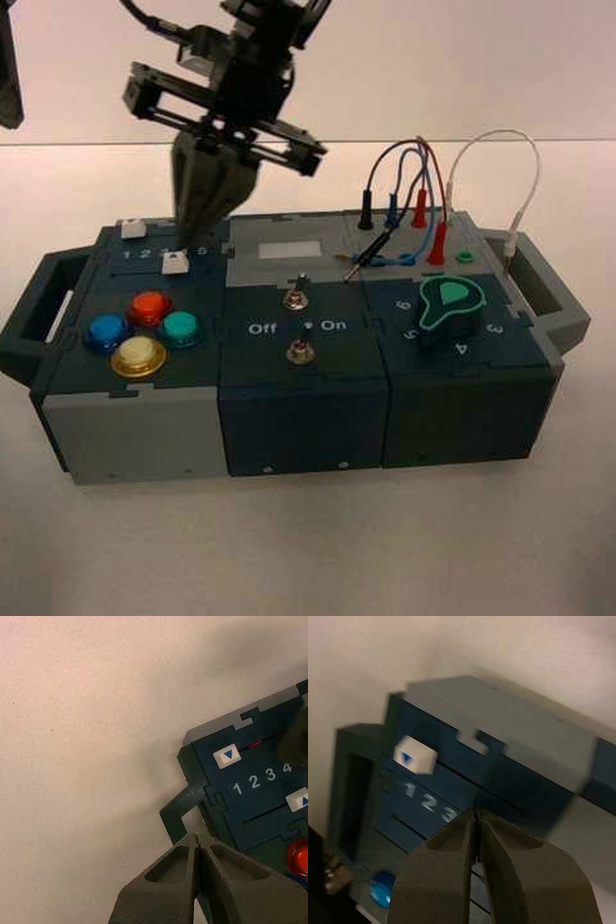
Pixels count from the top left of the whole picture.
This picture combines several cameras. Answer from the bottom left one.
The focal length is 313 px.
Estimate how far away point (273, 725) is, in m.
0.26
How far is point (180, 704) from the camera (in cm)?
34.1
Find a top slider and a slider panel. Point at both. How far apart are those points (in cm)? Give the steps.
Top slider: pixel (227, 756), depth ≈ 25.5 cm
Slider panel: pixel (265, 796), depth ≈ 25.8 cm
Difference across the image ≈ 4.6 cm
Depth difference = 25.8 − 25.5 = 0.3 cm
Straight-line distance = √(difference across the image² + depth difference²) = √(4.6² + 0.3²) = 4.6 cm
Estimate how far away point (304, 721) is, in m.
0.20
